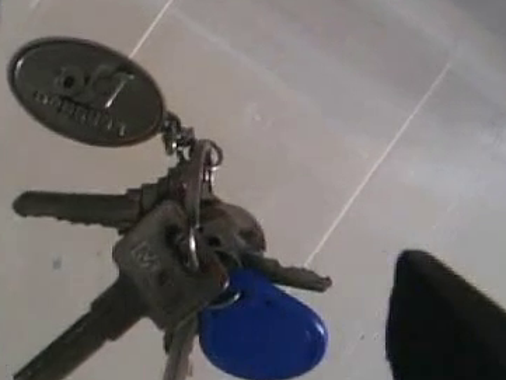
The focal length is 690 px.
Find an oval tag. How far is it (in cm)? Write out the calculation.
Pixel: (77, 87)
Opposite edges: (12, 62), (161, 122)
Apparent span = √((161 - 12)² + (122 - 62)²) = 161 px
Real span ≈ 3.8 cm
Depth = focal length · real span / apparent span = 690 · 3.8 / 161 = 16.3 cm
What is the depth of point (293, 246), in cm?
33.7
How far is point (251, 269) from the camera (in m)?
0.17
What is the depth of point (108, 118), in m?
0.17
